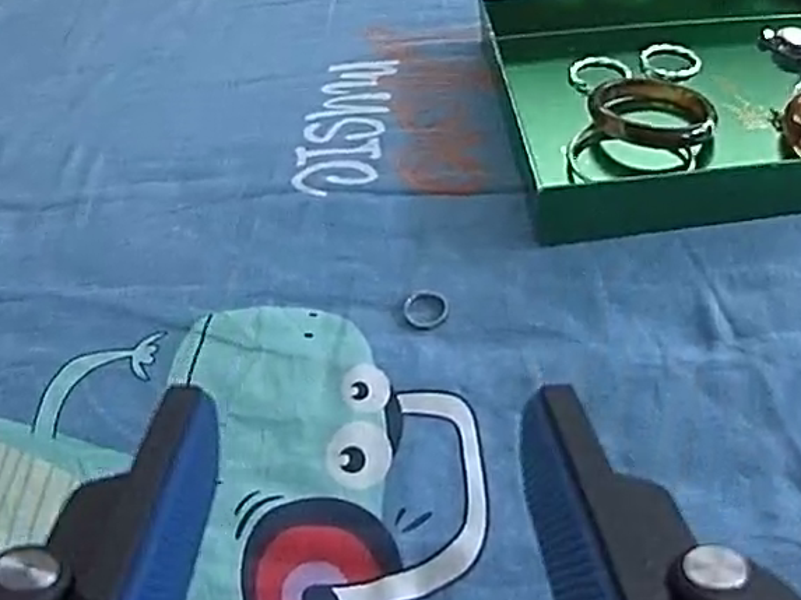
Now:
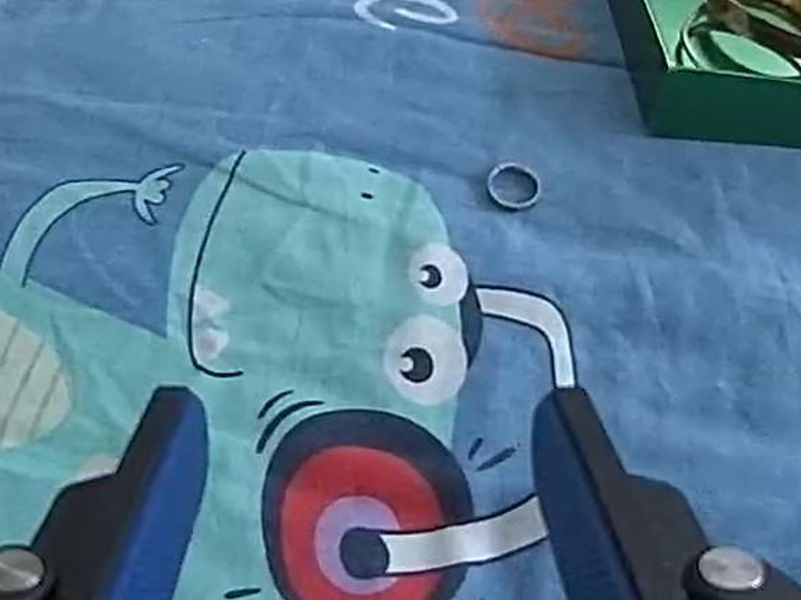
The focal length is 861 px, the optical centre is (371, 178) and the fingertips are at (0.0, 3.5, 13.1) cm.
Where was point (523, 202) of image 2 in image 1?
[434, 321]
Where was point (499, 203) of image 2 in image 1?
[414, 325]
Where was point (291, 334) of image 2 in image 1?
[255, 450]
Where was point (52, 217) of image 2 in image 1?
[69, 385]
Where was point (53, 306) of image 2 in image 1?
[78, 451]
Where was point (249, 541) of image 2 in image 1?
out of view
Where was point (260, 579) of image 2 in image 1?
out of view
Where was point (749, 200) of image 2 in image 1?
[628, 284]
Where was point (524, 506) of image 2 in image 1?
[442, 555]
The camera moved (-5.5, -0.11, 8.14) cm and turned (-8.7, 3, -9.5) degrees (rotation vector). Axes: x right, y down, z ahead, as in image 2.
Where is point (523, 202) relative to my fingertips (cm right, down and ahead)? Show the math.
Same point in image 1: (434, 321)
Lens distortion: small
With the camera's turn undone = (434, 321) rotated by (8.7, -3, 9.5) degrees = (375, 194)
Parallax in x = 375 − 523 = -148 px
Pixels from centre = 375 − 371 = 4 px
Depth = (focal length × move right − pixels from centre × move ahead) ÷ parallax = (861 × (-5.5) − 4 × 8.14) ÷ (-148) = (-4735.5 − 32.56) ÷ (-148) = -4768.06 ÷ (-148) = 32.2 cm
Right of the camera = (x − centre x) × depth ÷ focal length = (523 − 371) × 32.2 ÷ 861 = 5.7 cm
Down from the camera = (y − centre y) × depth ÷ focal length = (202 − 178) × 32.2 ÷ 861 = 0.9 cm
From the fingertips = (right, down, depth) − fingertips = (5.7, 0.9, 32.2) − (0.0, 3.5, 13.1) = (5.7, -2.6, 19.1) cm
Between the fingers? no
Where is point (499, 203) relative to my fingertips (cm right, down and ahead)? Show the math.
Same point in image 1: (414, 325)
Lens distortion: small
With the camera's turn undone = (414, 325) rotated by (8.7, -3, 9.5) degrees = (355, 195)
Parallax in x = 355 − 499 = -144 px
Pixels from centre = 355 − 371 = -16 px
Depth = (focal length × move right − pixels from centre × move ahead) ÷ parallax = (861 × (-5.5) − (-16) × 8.14) ÷ (-144) = (-4735.5 − (-130.24)) ÷ (-144) = -4605.26 ÷ (-144) = 32.0 cm
Right of the camera = (x − centre x) × depth ÷ focal length = (499 − 371) × 32.0 ÷ 861 = 4.8 cm
Down from the camera = (y − centre y) × depth ÷ focal length = (203 − 178) × 32.0 ÷ 861 = 0.9 cm
From the fingertips = (right, down, depth) − fingertips = (4.8, 0.9, 32.0) − (0.0, 3.5, 13.1) = (4.8, -2.6, 18.9) cm
Between the fingers? no
